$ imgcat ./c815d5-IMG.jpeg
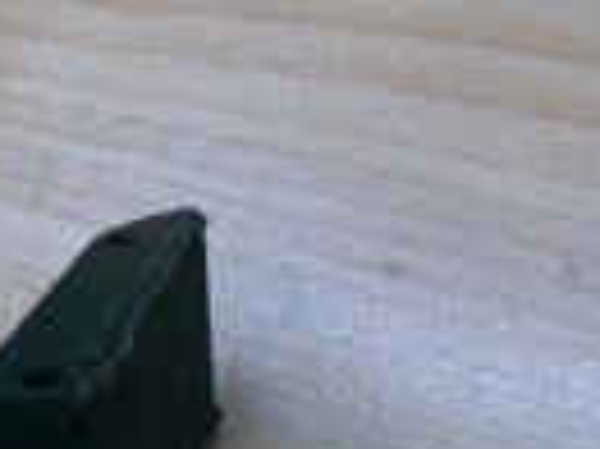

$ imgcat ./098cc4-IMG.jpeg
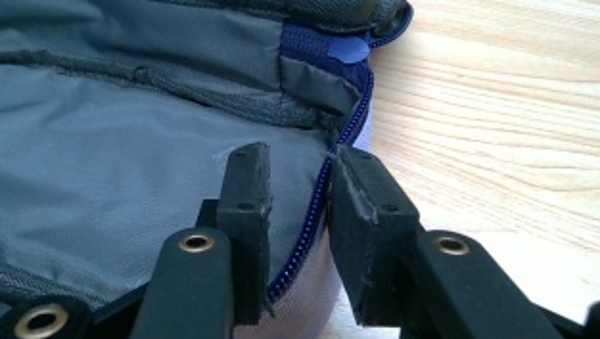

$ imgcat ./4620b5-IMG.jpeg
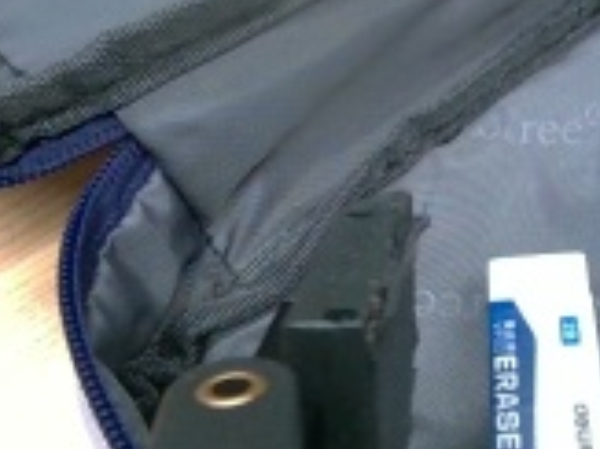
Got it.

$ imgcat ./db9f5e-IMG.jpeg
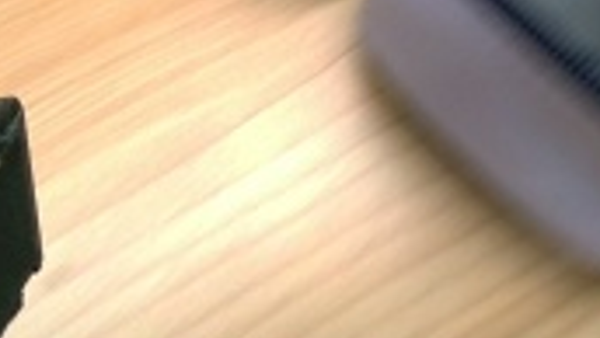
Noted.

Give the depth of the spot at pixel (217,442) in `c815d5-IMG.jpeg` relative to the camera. 4.2 in
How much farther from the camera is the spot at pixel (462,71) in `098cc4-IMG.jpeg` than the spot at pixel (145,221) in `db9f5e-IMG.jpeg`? 1.4 in
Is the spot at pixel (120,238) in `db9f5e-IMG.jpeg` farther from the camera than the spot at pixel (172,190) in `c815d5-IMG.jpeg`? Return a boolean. true
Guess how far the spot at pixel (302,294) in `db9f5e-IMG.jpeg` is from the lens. 6.0 in
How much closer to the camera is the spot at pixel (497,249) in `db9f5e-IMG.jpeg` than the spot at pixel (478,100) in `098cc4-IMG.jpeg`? 1.0 in
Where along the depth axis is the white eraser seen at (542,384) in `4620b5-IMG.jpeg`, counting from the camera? 4.6 in
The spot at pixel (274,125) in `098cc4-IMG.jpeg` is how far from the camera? 6.3 in
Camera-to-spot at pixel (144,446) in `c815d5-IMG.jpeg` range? 2.9 in
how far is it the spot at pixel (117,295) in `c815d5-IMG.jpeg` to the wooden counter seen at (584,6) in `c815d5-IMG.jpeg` 3.3 in
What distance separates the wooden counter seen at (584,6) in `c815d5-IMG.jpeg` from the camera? 5.2 in
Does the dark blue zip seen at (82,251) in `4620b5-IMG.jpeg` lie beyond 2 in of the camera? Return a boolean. true
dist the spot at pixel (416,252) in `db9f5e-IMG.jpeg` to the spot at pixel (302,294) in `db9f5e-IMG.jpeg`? 1.0 in
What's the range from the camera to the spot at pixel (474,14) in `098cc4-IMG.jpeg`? 8.6 in
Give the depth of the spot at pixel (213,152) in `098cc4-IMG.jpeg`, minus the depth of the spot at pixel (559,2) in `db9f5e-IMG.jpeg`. -1.2 in
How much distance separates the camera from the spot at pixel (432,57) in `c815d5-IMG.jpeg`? 5.1 in
